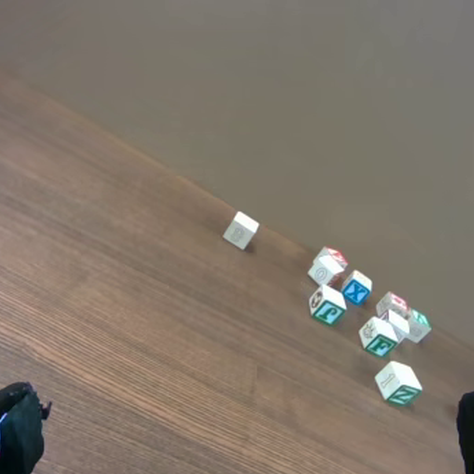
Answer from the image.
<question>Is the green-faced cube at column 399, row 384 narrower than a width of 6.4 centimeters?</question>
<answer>Yep.</answer>
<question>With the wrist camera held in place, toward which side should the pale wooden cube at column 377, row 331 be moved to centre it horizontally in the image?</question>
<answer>Left.</answer>
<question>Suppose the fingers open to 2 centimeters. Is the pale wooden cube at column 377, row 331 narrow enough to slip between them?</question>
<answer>Nope.</answer>
